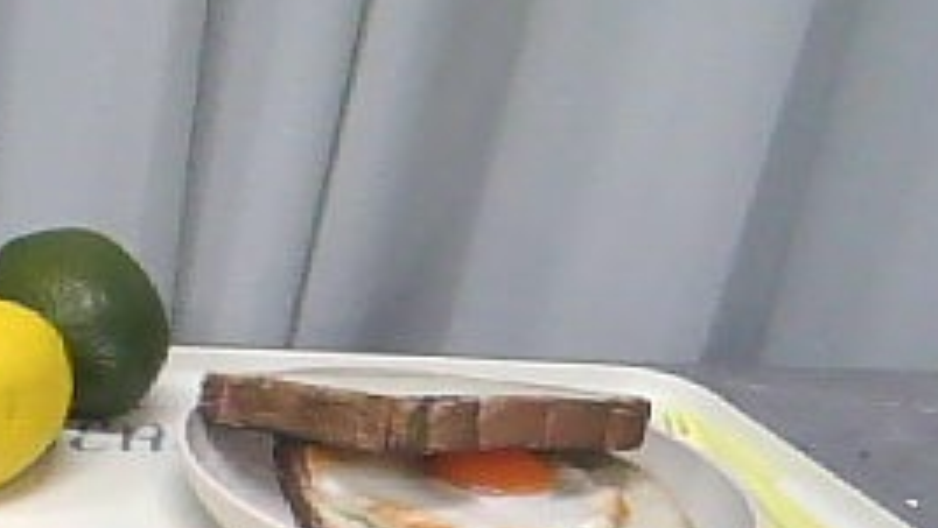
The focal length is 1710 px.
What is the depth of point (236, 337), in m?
0.785
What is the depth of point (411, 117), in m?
0.767
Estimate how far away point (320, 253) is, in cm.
78.6
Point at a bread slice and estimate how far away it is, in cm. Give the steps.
Position in the image: (302, 407)
Edge pixels: (200, 406), (647, 432)
Size in pixels = sqrt((647 - 200)^2 + (432 - 406)^2) = 448 px
Actual size: about 15.5 cm
Depth = focal length * actual size / size in pixels = 1710 * 15.5 / 448 = 59.2 cm
